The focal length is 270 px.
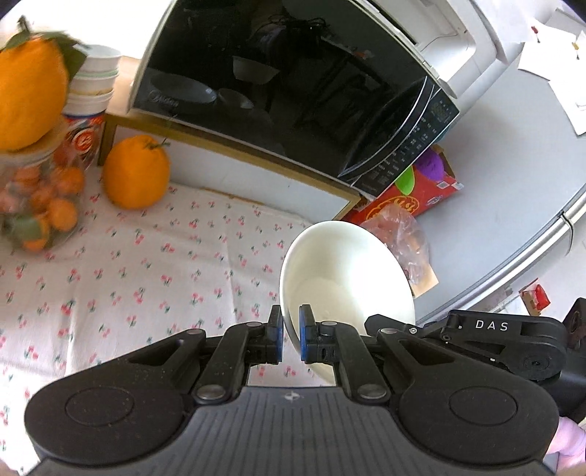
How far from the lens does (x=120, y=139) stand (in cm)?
32.5

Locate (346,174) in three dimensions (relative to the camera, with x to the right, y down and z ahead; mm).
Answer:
(93, -121, 434)

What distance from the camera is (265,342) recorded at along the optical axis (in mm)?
100

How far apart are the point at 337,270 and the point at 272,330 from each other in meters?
0.115

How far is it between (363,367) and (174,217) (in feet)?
1.162

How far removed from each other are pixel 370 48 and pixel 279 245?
336 mm

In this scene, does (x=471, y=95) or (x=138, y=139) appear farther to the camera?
(x=471, y=95)

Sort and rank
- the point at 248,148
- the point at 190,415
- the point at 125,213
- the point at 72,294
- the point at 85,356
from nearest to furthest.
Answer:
the point at 190,415 < the point at 85,356 < the point at 72,294 < the point at 125,213 < the point at 248,148

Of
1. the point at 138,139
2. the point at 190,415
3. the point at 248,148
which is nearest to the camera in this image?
the point at 190,415

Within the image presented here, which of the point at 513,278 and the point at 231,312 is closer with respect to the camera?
the point at 231,312

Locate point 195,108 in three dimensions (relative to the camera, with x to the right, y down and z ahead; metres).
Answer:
(-0.118, -0.172, 0.289)

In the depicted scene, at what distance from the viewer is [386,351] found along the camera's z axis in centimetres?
8.3

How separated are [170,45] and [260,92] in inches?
5.07

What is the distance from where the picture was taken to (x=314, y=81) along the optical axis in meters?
0.302

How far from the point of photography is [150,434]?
0.132 ft

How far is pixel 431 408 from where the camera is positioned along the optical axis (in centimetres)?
4.8

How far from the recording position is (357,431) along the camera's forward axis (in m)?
0.045

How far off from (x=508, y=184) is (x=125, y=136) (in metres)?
0.905

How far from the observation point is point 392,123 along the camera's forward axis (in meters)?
0.369

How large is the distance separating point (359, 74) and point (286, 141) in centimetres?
14.2

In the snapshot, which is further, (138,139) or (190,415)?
(138,139)

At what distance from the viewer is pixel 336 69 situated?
29.0cm

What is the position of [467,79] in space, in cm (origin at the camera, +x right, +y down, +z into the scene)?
(28.4, -27.1, 30.4)
